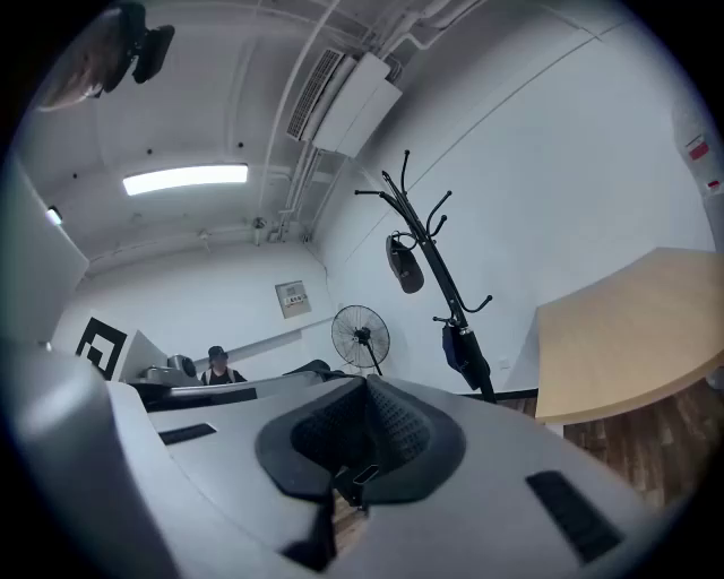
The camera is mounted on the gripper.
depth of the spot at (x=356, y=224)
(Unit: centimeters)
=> 222.1
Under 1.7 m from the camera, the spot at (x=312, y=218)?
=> nope
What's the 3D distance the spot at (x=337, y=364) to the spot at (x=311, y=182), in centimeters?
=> 284.1
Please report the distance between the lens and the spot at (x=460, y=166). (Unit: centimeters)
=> 110.7
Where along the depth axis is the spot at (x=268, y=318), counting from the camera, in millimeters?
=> 2355
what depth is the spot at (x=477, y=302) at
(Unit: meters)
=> 1.267
